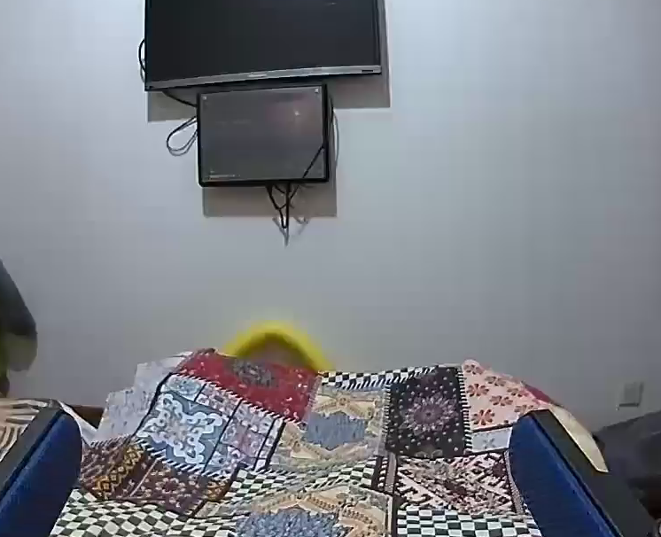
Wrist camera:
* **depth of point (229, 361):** 1.05 m
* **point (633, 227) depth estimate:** 1.58 m
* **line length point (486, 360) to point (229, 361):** 0.95 m
